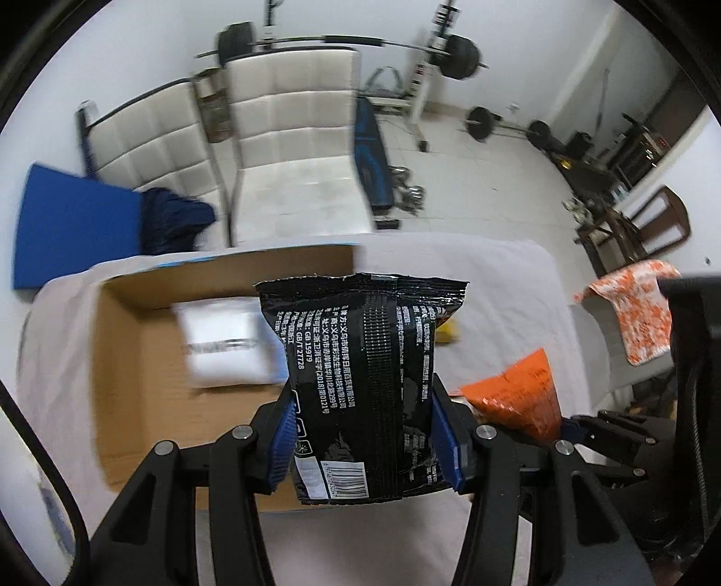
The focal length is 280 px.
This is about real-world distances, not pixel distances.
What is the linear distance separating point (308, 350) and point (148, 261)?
0.431m

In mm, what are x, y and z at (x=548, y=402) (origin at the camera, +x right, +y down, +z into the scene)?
(108, 56, 126)

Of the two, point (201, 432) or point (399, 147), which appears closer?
point (201, 432)

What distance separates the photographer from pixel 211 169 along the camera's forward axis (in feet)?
2.298

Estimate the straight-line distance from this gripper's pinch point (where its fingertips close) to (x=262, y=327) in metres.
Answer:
0.215

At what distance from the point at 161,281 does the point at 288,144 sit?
72.9 cm

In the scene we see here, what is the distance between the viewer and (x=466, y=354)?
0.372 metres

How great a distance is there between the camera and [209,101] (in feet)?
3.804

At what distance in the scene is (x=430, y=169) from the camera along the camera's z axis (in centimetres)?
152.8

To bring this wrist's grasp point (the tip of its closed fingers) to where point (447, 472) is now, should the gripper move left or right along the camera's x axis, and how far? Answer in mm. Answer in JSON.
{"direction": "right", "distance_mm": 27}

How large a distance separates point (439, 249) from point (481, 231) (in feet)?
3.826

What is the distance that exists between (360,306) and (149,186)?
37.06 inches

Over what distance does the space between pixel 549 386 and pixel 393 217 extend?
1.303 metres

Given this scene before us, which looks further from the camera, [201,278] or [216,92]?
[216,92]

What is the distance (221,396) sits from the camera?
0.307 m

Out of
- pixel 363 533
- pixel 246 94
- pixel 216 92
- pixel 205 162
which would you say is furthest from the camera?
pixel 216 92

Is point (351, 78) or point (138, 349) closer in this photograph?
point (138, 349)

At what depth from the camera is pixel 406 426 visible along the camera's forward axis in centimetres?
9.8

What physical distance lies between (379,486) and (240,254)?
0.241 metres

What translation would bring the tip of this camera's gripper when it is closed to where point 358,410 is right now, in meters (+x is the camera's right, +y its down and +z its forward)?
(-0.001, 0.003, -0.034)

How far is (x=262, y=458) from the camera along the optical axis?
67 mm

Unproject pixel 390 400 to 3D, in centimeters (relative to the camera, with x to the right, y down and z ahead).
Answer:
(1.1, 3.5, 9.7)

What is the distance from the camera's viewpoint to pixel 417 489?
0.336 ft

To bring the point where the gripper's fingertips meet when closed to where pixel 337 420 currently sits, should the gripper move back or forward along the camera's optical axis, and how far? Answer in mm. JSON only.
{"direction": "back", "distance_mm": 33}

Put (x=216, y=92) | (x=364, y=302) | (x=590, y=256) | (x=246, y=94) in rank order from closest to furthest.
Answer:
1. (x=364, y=302)
2. (x=246, y=94)
3. (x=216, y=92)
4. (x=590, y=256)

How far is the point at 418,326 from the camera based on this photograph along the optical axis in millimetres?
96

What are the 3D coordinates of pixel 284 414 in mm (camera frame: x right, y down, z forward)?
(-26, 37, 87)
